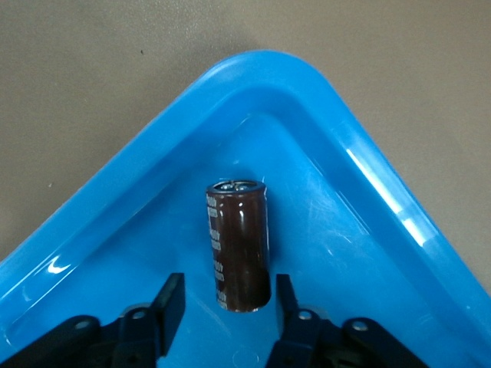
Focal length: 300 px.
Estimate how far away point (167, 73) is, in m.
0.150
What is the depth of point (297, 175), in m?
0.158
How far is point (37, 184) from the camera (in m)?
0.165
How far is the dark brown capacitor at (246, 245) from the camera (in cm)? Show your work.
Actual size ≈ 2.7 cm
Edge pixels: (212, 247), (268, 245)
Size in pixels = sqrt((268 - 212)^2 + (247 - 245)^2) = 56 px
Depth = focal length * actual size / size in pixels = 300 * 2.7 / 56 = 14.5 cm
